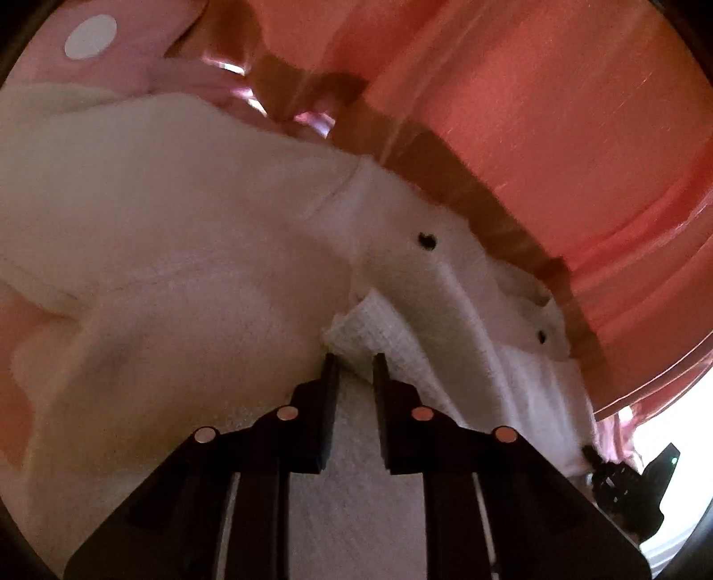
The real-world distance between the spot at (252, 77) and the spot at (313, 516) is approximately 290mm.
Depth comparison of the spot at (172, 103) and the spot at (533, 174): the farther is the spot at (533, 174).
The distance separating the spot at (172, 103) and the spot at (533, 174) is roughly 287mm.
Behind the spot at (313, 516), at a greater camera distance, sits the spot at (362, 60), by 75mm.
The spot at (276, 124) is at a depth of 207mm.
